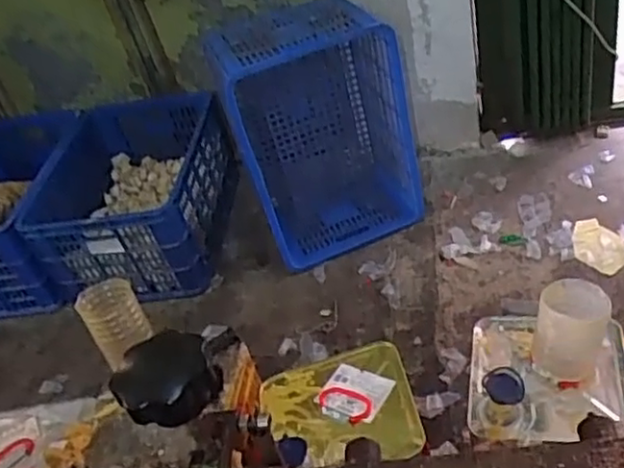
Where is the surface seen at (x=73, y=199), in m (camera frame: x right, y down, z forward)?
(-0.713, -0.104, 2.105)

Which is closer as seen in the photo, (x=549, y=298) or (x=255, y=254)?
(x=549, y=298)

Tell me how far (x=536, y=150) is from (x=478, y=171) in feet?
0.791

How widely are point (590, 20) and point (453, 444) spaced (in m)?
1.383

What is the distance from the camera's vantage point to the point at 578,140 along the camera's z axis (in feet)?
6.825

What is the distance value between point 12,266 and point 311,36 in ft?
3.229

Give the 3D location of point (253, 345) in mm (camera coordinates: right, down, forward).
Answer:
(-143, 278, 1672)

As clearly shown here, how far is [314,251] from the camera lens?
1.878m

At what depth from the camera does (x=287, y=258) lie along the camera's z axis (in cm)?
187.8

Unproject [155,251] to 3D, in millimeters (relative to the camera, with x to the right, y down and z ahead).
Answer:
(-397, 45, 1757)

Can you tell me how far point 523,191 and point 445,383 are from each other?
73.2 cm

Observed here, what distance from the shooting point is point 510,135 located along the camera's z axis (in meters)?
2.138

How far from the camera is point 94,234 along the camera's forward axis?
1.735m

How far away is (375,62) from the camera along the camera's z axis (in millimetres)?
1648

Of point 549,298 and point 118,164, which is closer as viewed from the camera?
point 549,298

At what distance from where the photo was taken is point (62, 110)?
7.037 feet

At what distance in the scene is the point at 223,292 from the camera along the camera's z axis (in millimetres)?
1781

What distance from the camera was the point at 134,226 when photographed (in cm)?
171.1

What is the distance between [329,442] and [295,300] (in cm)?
78.2

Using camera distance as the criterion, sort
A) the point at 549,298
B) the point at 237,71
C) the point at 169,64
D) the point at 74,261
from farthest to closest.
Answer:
1. the point at 169,64
2. the point at 74,261
3. the point at 237,71
4. the point at 549,298

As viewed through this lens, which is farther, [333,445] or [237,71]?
[237,71]

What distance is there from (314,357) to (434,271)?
38.9cm

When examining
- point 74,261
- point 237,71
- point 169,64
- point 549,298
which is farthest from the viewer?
point 169,64
